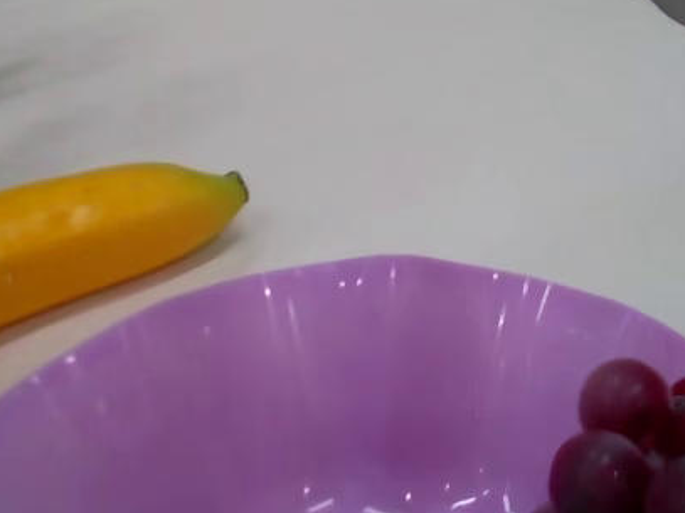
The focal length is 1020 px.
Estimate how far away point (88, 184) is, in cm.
34.2
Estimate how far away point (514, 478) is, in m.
0.300
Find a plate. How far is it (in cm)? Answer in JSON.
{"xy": [276, 419], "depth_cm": 28.5}
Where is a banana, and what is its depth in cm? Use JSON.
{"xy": [58, 243], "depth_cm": 32.4}
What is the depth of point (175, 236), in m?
0.353
